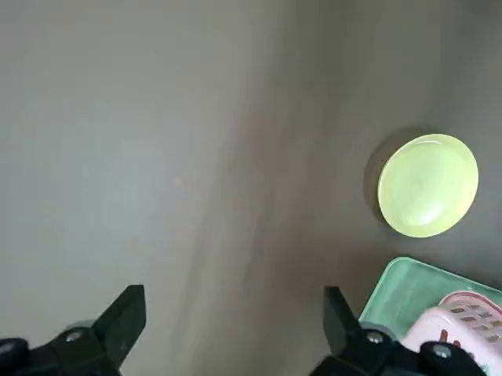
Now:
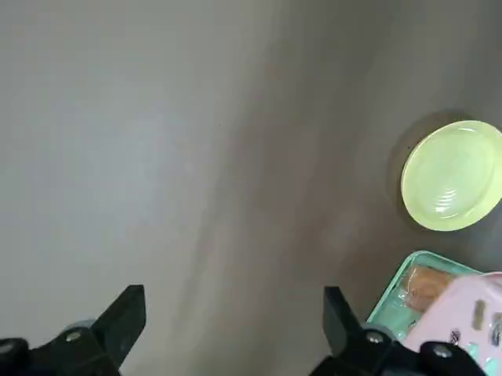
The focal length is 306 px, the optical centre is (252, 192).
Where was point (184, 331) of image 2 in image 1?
[180, 336]
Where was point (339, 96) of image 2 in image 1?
[317, 115]
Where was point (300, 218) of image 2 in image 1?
[286, 226]
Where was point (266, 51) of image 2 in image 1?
[251, 76]
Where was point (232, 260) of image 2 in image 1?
[224, 266]
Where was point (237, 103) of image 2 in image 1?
[226, 122]
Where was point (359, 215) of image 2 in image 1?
[341, 223]
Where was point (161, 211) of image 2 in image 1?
[158, 221]
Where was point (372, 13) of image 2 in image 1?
[343, 43]
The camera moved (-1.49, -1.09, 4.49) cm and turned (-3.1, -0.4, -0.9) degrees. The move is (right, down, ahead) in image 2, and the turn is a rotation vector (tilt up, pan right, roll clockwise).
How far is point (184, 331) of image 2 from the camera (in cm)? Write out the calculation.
Same point in image 1: (180, 336)
Lens distortion: small
Corrected for the turn = (180, 336) rotated by (3.1, 0.4, 0.9) degrees = (182, 315)
Disparity in y = 315 − 331 = -16 px
Pixels from centre = 315 − 192 = 123 px
Depth = (focal length × move down − pixels from centre × move ahead) / disparity = (306 × (-1.09) − 123 × 4.49) / (-16) = (-333.54 − 552.27) / (-16) = -885.81 / (-16) = 55.4 cm
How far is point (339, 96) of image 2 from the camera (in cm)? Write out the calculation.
Same point in image 1: (317, 115)
Lens distortion: small
Corrected for the turn = (317, 115) rotated by (3.1, 0.4, 0.9) degrees = (322, 98)
Disparity in x = 322 − 339 = -17 px
Pixels from centre = 322 − 252 = 70 px
Depth = (focal length × move right − pixels from centre × move ahead) / disparity = (306 × (-1.49) − 70 × 4.49) / (-17) = (-455.94 − 314.3) / (-17) = -770.24 / (-17) = 45.3 cm
